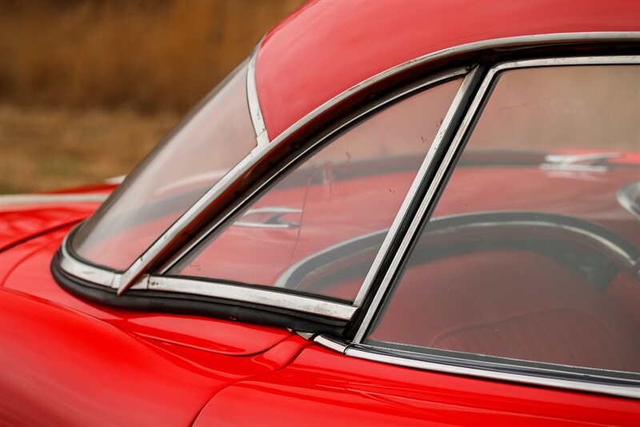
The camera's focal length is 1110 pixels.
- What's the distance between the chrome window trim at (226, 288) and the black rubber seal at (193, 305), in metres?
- about 0.05 m
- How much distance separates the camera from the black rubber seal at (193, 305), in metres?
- about 1.42 m
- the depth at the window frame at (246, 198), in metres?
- about 1.42 m
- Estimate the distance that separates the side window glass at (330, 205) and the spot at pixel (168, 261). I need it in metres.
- about 0.23 m
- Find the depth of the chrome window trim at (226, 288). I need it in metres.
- about 1.42 m
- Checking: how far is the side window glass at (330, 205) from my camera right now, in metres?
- about 1.42 m
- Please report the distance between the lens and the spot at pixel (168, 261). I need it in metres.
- about 1.45 m
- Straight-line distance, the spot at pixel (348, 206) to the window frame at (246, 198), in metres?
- about 0.13 m
